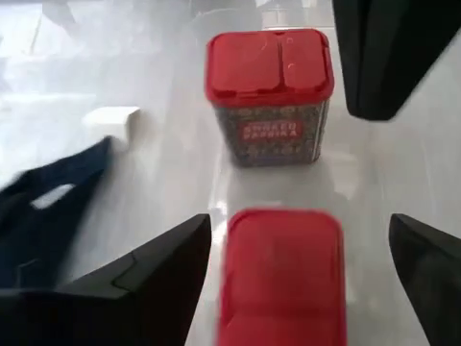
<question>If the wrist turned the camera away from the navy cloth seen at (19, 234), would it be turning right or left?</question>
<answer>right</answer>
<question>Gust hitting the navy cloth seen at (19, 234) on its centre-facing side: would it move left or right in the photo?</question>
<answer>left</answer>
